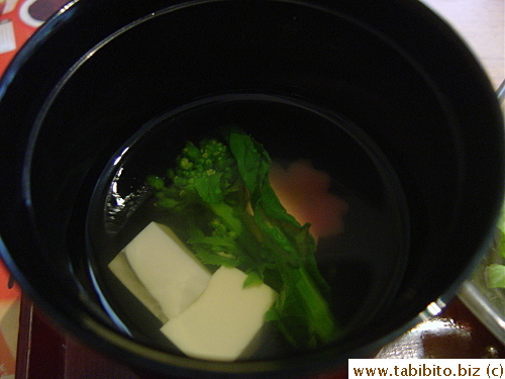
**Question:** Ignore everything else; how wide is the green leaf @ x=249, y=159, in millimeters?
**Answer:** 8 mm.

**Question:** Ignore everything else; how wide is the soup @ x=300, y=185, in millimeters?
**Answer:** 78 mm.

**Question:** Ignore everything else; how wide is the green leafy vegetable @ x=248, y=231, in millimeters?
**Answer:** 22 mm.

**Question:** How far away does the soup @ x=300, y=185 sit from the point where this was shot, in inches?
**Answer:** 6.0 in.

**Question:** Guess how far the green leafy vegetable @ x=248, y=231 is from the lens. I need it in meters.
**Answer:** 0.140 m.

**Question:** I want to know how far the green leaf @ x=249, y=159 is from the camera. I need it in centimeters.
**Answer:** 15.0 cm.

